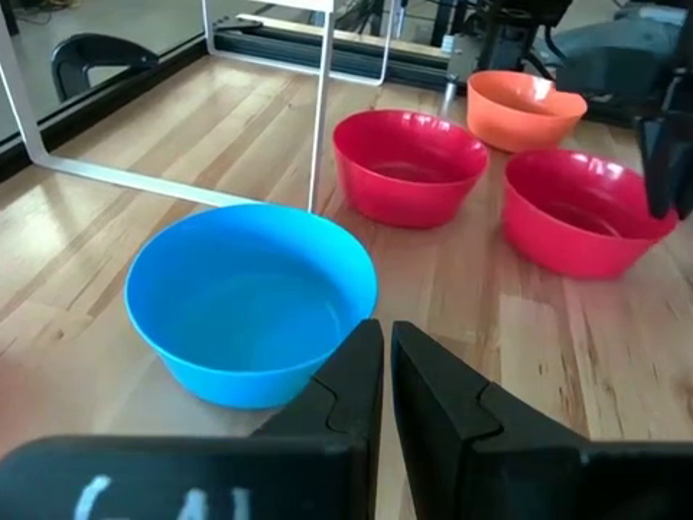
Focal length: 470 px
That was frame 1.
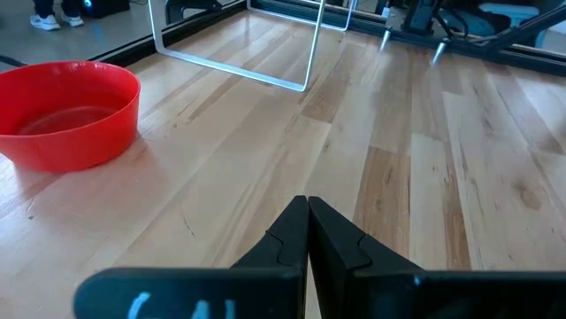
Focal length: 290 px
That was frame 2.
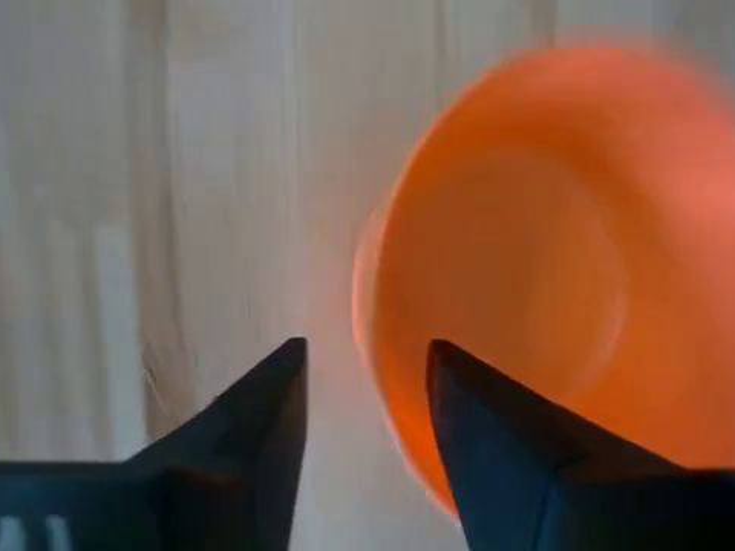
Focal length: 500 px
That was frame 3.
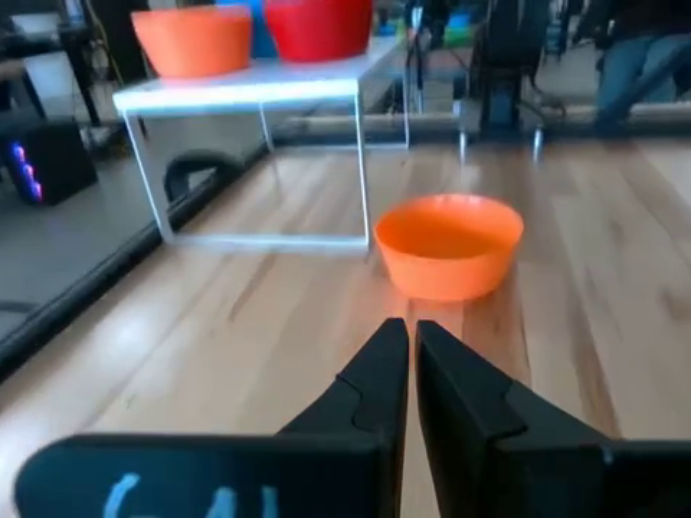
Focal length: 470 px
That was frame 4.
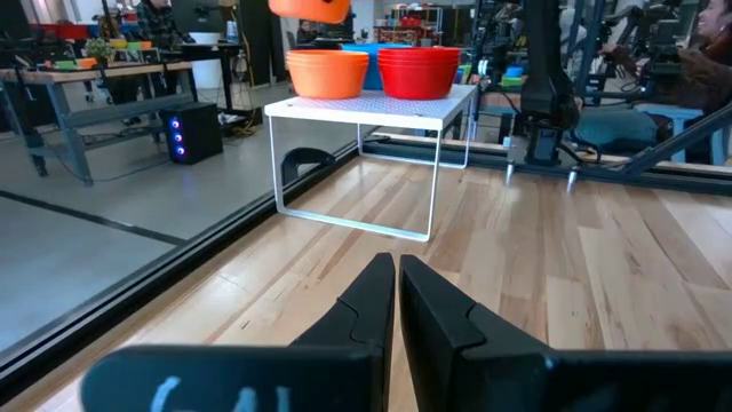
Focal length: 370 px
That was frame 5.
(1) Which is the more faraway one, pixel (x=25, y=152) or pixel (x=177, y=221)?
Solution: pixel (x=25, y=152)
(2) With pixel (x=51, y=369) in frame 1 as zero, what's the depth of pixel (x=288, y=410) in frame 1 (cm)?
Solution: -16.2
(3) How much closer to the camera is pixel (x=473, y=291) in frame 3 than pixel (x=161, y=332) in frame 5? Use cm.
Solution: 17.8
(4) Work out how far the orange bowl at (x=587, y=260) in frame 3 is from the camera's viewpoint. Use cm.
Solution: 14.7
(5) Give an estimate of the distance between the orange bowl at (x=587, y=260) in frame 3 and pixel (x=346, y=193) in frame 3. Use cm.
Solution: 7.4
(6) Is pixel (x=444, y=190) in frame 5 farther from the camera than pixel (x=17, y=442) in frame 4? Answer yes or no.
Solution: yes
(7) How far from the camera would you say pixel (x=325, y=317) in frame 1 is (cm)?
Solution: 26.4
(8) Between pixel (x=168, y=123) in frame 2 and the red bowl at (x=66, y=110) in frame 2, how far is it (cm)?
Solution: 9.2
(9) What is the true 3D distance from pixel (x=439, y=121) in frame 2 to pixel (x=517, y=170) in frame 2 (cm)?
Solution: 9.4
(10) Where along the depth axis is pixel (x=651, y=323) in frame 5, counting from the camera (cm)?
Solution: 32.7
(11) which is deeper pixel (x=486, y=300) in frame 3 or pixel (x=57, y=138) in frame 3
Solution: pixel (x=486, y=300) in frame 3
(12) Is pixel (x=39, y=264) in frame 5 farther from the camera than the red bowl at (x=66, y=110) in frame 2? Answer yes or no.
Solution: yes
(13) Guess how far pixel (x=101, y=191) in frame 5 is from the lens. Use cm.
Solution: 255.4
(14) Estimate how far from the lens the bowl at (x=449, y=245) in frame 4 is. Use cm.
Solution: 39.6
